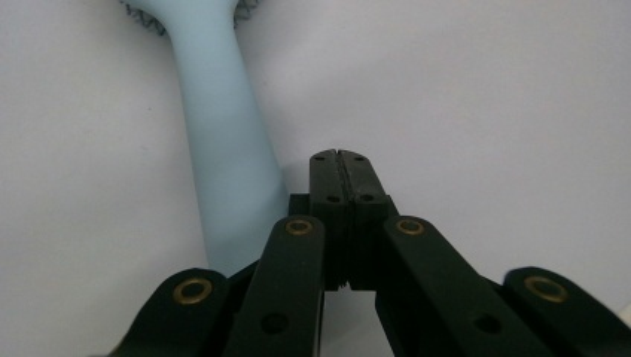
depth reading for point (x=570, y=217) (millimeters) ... 126
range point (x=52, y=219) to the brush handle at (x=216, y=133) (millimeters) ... 72
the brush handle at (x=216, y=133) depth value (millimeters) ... 91
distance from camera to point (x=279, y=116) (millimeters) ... 128
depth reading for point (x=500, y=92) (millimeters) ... 138
